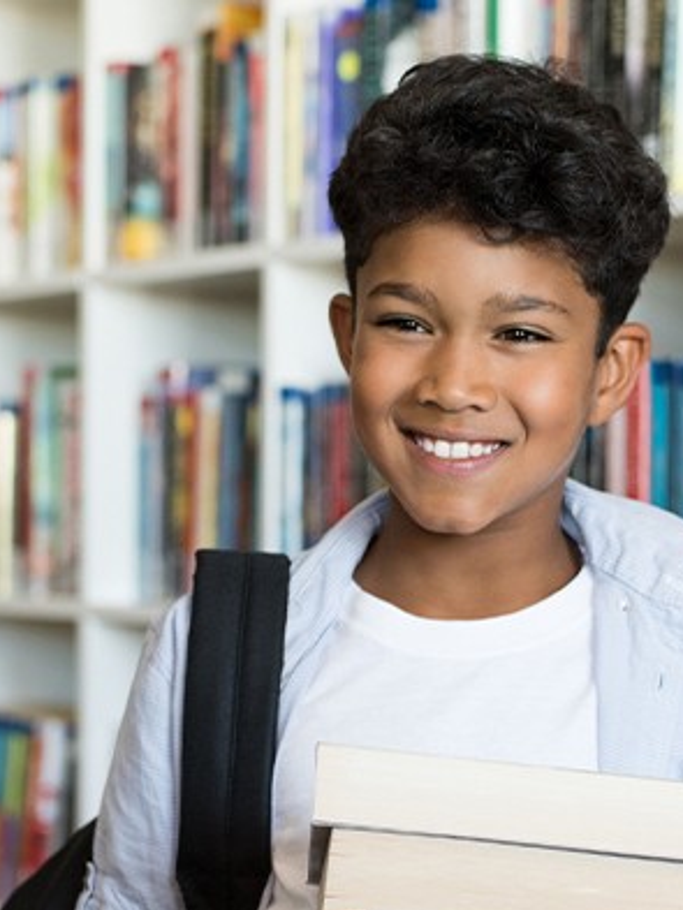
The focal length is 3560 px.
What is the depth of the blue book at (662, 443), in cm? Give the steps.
Endpoints: (662, 360), (660, 507)
Physical span ≈ 9.6 cm
Apparent span = √((662 − 660)² + (507 − 360)²) = 147 px
Depth = focal length × physical span / apparent span = 3560 × 9.6 / 147 = 232.5 cm
